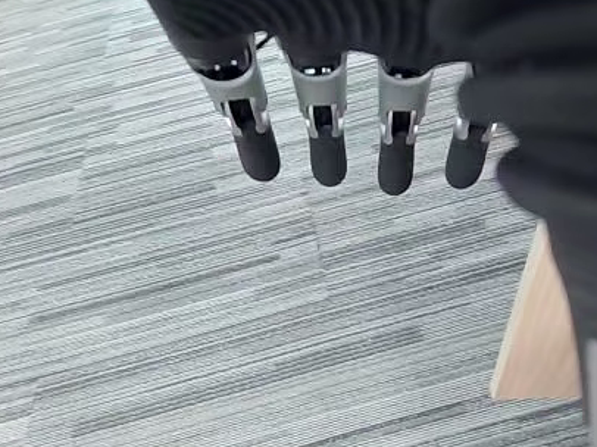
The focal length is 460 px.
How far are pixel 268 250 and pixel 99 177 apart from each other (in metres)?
0.359

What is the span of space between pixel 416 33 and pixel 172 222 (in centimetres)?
67.6

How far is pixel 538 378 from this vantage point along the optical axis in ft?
1.202

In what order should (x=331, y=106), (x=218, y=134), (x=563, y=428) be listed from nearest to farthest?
(x=331, y=106), (x=563, y=428), (x=218, y=134)

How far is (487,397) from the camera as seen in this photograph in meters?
0.455

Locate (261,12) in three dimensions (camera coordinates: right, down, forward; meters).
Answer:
(-0.006, -0.035, 0.084)

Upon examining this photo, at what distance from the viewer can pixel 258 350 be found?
0.553 meters

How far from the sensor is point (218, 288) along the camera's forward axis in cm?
62.7

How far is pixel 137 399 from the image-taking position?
0.545m

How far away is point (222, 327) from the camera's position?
1.924 feet

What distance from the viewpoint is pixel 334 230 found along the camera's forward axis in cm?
64.8

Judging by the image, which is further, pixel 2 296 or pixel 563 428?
pixel 2 296

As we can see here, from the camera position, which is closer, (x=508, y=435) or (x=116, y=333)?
(x=508, y=435)

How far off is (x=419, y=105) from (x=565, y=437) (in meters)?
0.424

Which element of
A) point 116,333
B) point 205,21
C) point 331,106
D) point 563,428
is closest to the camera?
point 205,21

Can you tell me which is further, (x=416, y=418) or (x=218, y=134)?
(x=218, y=134)

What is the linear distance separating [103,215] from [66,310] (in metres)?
0.172

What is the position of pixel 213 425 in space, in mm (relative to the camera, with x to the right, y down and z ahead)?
(-95, 227, 504)

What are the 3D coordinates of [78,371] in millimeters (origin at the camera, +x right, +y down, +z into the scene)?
(-273, 187, 588)

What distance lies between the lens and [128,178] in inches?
31.93

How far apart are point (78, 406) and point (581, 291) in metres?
0.615

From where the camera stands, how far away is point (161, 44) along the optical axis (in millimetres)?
1054

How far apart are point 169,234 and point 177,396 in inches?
10.16
